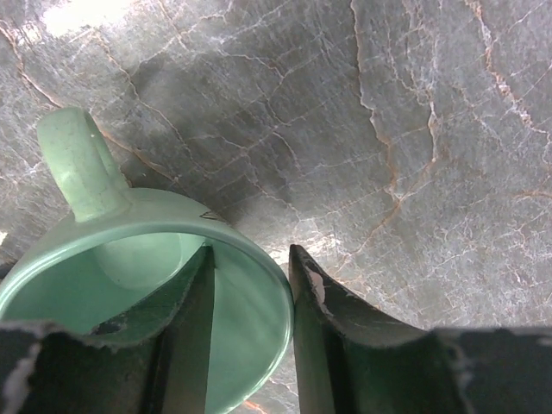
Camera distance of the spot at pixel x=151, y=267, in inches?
6.4 in

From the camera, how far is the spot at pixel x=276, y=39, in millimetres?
122 mm

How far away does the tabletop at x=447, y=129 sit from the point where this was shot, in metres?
0.144 m

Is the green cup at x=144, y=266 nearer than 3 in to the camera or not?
nope

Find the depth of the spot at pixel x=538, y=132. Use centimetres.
14.8 cm

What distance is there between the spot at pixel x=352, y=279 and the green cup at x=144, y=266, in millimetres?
99 mm

